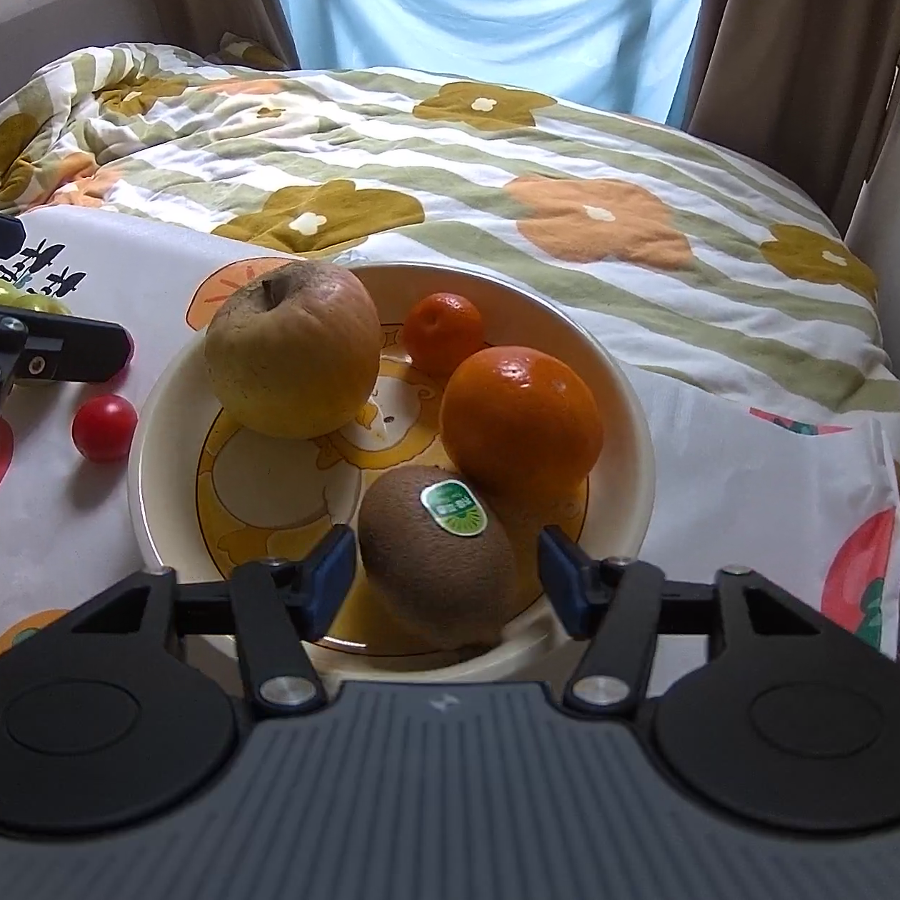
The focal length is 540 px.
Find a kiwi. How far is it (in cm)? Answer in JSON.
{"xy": [436, 553], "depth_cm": 13.2}
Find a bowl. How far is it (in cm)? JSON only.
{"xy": [640, 464], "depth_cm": 18.8}
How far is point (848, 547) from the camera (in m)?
0.185
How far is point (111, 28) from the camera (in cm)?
107.8
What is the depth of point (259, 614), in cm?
7.7
